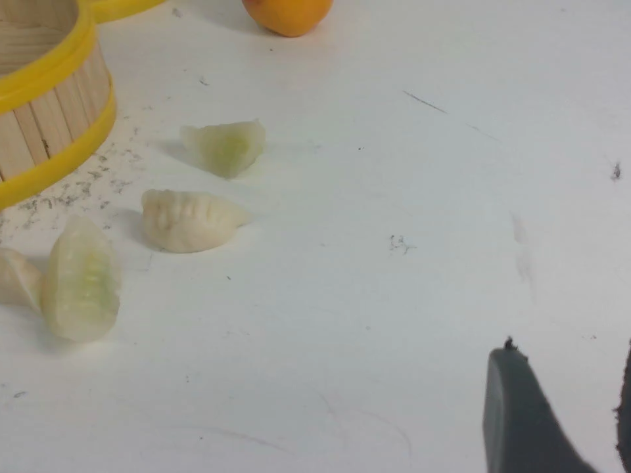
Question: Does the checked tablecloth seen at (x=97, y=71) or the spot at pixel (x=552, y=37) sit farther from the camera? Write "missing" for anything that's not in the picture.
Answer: missing

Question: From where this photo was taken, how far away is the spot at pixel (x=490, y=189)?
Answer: Approx. 343 mm

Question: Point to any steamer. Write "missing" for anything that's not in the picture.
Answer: (x=7, y=142)

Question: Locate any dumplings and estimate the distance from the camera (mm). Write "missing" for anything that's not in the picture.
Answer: (x=191, y=221), 307 mm

